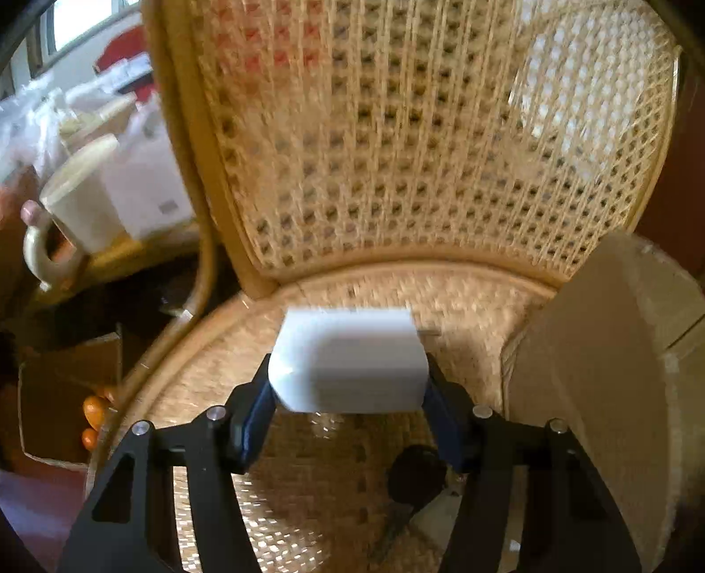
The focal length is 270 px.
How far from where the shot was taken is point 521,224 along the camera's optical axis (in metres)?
0.17

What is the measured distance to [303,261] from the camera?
171 millimetres

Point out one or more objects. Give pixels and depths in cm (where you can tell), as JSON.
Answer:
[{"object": "white block", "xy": [348, 360], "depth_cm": 9.8}, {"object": "cardboard box", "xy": [588, 376]}, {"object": "woven chair seat", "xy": [309, 487], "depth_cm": 10.8}]

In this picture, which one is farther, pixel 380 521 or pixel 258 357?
pixel 258 357

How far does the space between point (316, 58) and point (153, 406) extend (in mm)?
210

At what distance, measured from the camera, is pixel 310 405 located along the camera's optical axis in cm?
10.1

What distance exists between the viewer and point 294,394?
0.317 feet

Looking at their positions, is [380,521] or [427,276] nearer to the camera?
[380,521]

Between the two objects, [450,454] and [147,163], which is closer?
[450,454]

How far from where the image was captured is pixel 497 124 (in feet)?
0.39

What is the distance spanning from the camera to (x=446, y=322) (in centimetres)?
17.2

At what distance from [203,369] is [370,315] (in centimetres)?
10.9

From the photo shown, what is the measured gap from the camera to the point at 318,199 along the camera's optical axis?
5.58 inches

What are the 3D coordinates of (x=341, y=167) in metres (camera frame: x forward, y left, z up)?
(0.133, 0.006, 0.062)

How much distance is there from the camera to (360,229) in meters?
0.17

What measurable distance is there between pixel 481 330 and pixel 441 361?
40 millimetres

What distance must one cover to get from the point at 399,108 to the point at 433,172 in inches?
1.71

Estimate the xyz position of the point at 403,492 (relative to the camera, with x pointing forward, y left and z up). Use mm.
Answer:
(105, -25, -102)
